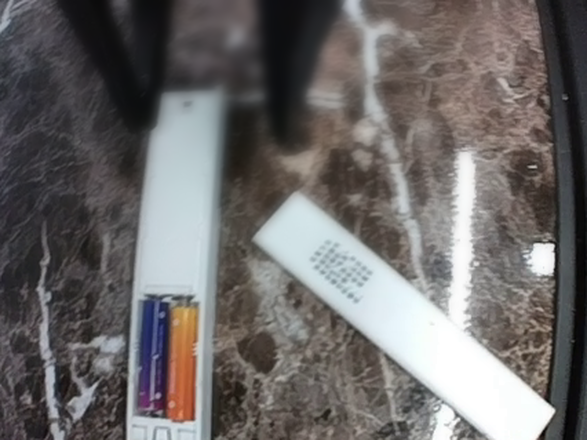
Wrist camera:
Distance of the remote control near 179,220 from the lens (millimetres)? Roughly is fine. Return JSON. {"value_mm": 181}
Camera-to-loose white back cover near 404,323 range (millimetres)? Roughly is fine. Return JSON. {"value_mm": 186}
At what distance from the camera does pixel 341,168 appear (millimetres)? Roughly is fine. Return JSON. {"value_mm": 211}
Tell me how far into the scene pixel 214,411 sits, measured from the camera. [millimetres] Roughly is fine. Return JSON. {"value_mm": 180}
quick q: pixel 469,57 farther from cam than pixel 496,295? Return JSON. {"value": true}
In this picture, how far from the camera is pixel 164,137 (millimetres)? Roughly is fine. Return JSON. {"value_mm": 192}
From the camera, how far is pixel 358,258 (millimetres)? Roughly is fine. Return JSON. {"value_mm": 193}
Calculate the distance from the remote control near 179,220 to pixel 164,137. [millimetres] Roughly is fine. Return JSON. {"value_mm": 38}
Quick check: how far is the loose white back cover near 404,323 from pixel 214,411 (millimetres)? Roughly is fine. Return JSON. {"value_mm": 86}
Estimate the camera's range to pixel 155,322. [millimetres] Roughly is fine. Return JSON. {"value_mm": 171}
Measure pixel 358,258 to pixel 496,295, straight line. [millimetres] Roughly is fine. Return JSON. {"value_mm": 64}
